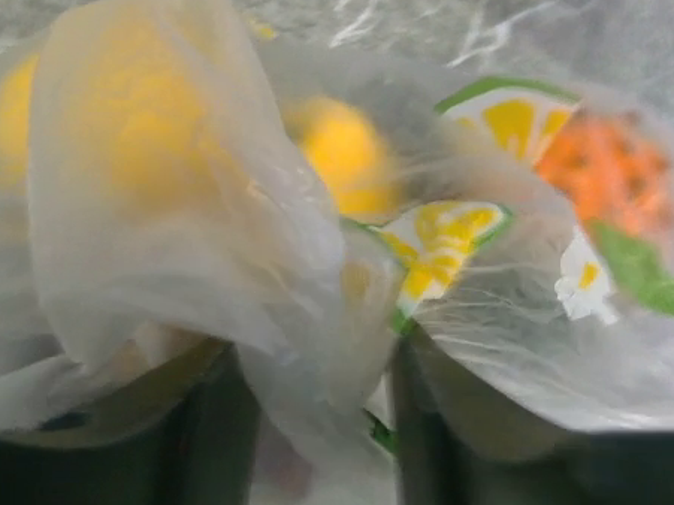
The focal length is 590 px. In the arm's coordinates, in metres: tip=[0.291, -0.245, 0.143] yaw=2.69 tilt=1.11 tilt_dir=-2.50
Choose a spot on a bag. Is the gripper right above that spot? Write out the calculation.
Bag: pixel (172, 184)
Going straight down, the gripper lands at: (325, 316)
Gap right in the image ≈ -0.030 m
Gap up in the image ≈ 0.033 m
Image right, in the arm's axes = (cos(yaw), sin(yaw)) = (cos(2.69), sin(2.69)) = (-0.900, 0.436)
Image up, in the arm's axes = (-sin(yaw), cos(yaw)) = (-0.436, -0.900)
Move = gap right × image right + gap up × image up = -0.030 × (-0.900, 0.436) + 0.033 × (-0.436, -0.900) = (0.013, -0.043) m
New position = tip + move = (0.291, -0.245) + (0.013, -0.043) = (0.304, -0.288) m
Distance to move = √(0.013² + (-0.043)²) = 0.045 m
Lined up (within 0.02 m)? 0.045 ≥ 0.02, so no
